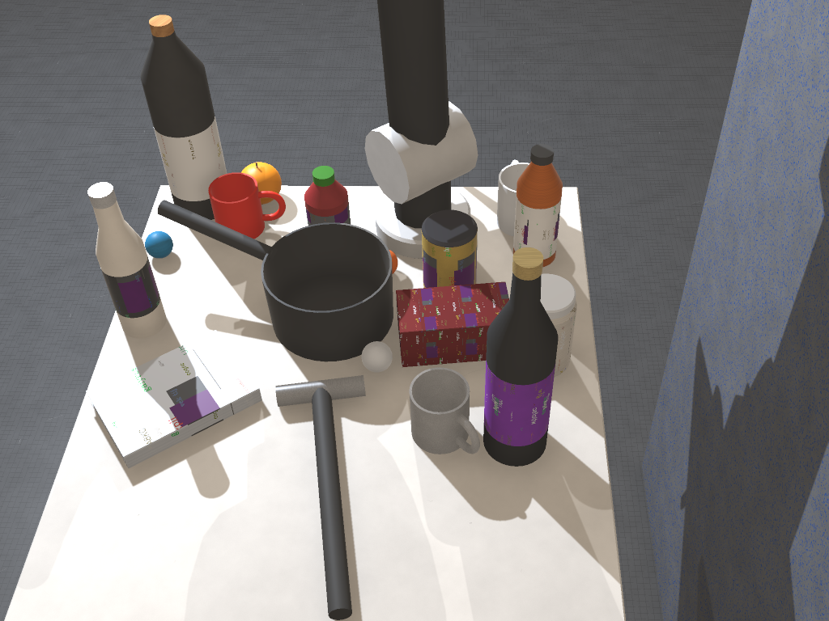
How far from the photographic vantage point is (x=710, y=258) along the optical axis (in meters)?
1.492

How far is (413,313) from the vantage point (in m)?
1.240

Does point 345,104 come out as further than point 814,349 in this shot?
Yes

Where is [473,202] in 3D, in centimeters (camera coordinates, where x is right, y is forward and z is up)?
(9.0, 149.2, 16.5)

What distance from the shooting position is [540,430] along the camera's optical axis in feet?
3.665

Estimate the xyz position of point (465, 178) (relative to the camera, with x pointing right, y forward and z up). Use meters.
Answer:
(0.142, 2.737, 0.371)

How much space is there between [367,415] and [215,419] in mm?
187

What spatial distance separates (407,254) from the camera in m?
1.402

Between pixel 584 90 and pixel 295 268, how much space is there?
190.8 centimetres

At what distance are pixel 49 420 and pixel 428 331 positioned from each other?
1.289 metres

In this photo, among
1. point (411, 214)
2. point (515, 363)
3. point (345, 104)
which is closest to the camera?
point (515, 363)

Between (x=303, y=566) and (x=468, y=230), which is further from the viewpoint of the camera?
(x=468, y=230)

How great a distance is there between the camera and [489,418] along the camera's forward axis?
1118 millimetres

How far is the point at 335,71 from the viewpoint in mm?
3138

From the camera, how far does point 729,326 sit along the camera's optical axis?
137.8 centimetres

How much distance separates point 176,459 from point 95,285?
1425 mm

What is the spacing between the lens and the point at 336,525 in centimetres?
107.5
